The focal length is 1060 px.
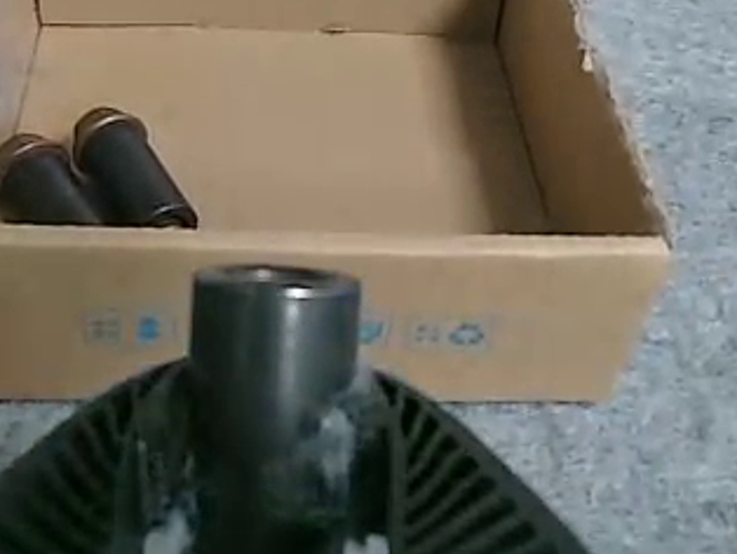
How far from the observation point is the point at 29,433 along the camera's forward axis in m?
0.23

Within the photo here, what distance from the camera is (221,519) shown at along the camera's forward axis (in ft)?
0.39

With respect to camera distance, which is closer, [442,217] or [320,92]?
[442,217]

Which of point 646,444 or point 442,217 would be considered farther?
point 442,217

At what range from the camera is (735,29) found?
36.8 cm

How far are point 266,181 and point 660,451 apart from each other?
0.12m

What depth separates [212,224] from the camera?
0.27 m

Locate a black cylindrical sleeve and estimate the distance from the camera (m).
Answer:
(275, 332), 0.116 m

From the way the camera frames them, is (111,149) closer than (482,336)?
No

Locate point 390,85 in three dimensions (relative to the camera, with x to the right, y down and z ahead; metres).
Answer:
(0.007, -0.059, 0.323)

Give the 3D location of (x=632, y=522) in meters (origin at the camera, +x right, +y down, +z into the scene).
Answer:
(0.055, 0.051, 0.230)

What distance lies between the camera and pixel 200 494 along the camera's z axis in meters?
0.12

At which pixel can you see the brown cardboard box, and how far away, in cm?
(15, 311), 20.8 cm

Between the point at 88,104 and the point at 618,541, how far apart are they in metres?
0.18

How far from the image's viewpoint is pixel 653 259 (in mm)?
214

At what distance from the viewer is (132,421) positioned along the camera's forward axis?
0.11 meters

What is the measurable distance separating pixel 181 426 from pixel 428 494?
30 mm

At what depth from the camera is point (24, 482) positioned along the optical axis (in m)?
0.10

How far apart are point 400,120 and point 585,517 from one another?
0.430ft
